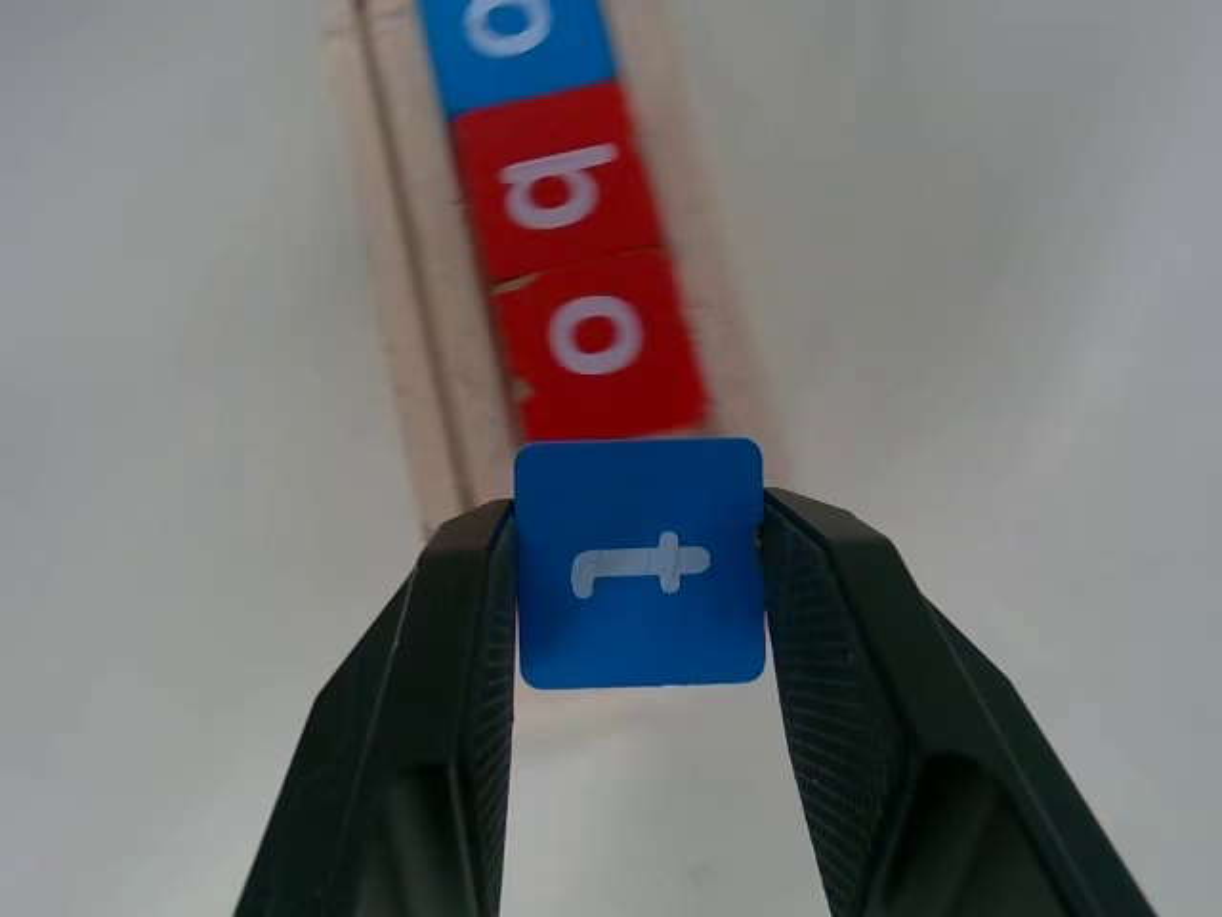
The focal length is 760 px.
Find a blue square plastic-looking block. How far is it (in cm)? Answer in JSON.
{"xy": [638, 554], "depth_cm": 9.5}
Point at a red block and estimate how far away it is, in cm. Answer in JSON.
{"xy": [554, 172], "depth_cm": 11.7}
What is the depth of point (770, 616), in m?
0.092
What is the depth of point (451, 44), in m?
0.117
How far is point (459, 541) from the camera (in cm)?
8.0
